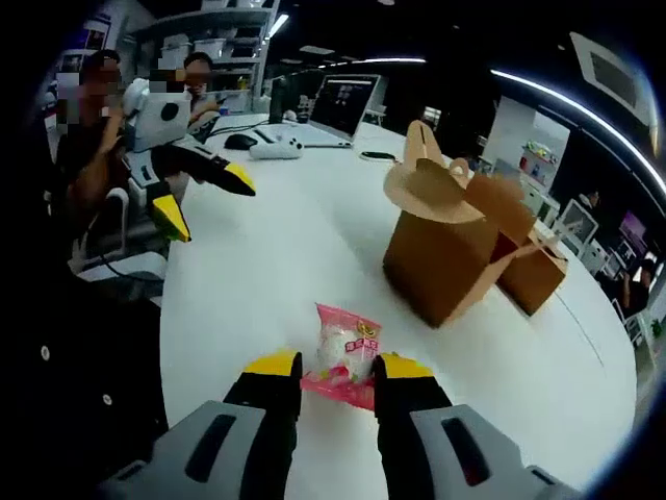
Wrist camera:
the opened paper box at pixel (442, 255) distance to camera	6 in
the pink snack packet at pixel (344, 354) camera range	4 in
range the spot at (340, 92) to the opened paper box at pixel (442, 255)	30 in
